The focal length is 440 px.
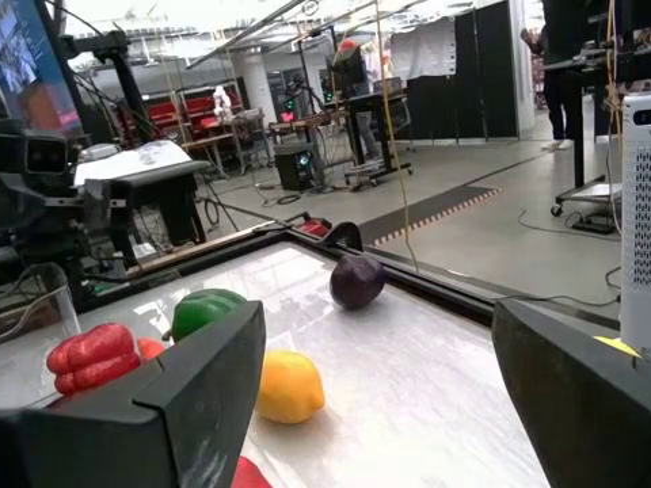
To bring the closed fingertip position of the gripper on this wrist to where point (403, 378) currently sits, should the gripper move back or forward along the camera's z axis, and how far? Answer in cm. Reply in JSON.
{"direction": "forward", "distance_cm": 26.7}

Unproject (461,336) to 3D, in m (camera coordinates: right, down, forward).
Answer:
(0.131, 0.089, 0.417)

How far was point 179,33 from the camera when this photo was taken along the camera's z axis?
17.650 ft

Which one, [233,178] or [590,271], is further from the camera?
[233,178]

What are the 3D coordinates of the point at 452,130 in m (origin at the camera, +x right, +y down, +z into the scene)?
(1.841, -1.639, 6.326)

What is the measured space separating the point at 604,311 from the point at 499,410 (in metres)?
2.04

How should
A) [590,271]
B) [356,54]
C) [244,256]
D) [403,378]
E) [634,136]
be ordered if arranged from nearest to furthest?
1. [403,378]
2. [244,256]
3. [634,136]
4. [590,271]
5. [356,54]

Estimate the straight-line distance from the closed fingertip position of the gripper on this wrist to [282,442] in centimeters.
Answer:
26.6

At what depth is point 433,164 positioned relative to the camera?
228.81 inches

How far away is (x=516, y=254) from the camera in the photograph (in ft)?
9.02

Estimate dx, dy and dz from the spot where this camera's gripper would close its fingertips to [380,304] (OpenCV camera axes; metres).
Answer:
(0.051, 0.052, 0.408)

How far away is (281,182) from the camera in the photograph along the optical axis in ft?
18.96

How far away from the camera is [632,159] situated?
52.11 inches

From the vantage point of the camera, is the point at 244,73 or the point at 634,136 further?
the point at 244,73

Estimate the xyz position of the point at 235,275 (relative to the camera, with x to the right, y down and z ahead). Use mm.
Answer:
(-145, 52, 719)

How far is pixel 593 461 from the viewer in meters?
0.07

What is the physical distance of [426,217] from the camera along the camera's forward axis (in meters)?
3.86

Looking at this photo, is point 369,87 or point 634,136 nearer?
point 634,136

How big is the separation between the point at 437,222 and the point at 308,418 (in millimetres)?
3437

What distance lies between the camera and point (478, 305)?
0.44 metres

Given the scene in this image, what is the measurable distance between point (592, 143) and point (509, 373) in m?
4.29

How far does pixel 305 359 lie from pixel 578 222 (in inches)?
124.84

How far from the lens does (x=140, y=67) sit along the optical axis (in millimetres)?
5319

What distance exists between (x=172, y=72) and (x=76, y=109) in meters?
5.04

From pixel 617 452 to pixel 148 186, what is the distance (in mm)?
1130

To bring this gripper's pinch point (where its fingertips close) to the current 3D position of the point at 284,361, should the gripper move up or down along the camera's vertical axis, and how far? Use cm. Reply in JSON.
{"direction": "down", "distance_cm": 7.5}

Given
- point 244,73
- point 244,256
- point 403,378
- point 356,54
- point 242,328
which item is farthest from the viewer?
point 244,73
